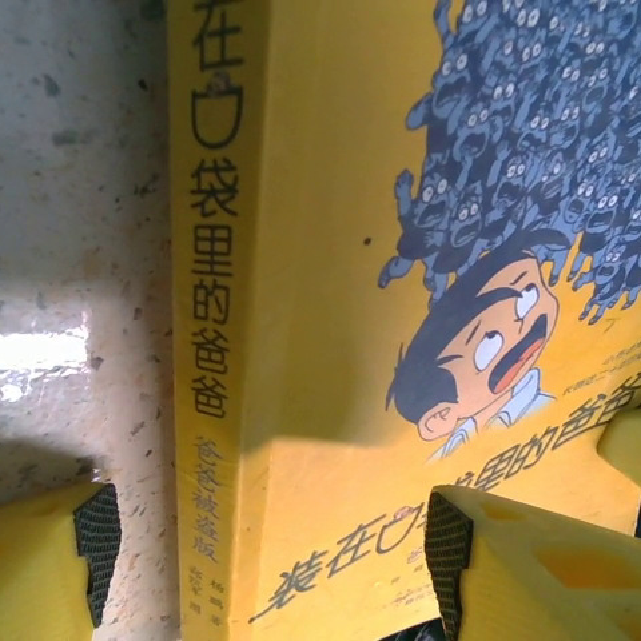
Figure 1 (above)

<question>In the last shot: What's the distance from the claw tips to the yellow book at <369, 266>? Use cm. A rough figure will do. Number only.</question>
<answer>5</answer>
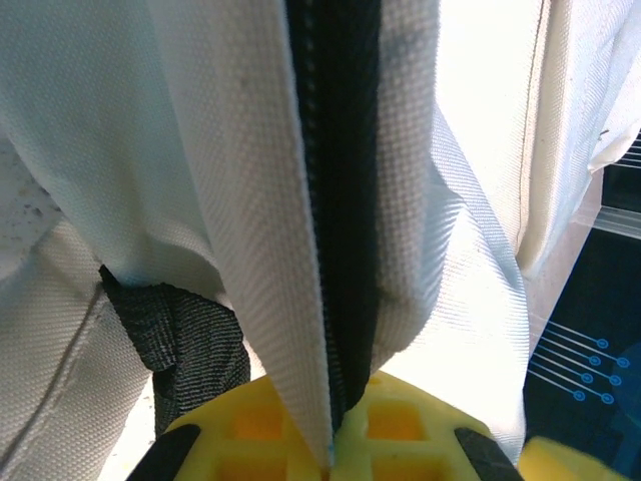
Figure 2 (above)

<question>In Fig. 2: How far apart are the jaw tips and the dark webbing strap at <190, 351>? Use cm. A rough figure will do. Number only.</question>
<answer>5</answer>
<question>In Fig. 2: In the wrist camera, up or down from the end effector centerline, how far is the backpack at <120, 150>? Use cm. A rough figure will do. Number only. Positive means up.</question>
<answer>5</answer>
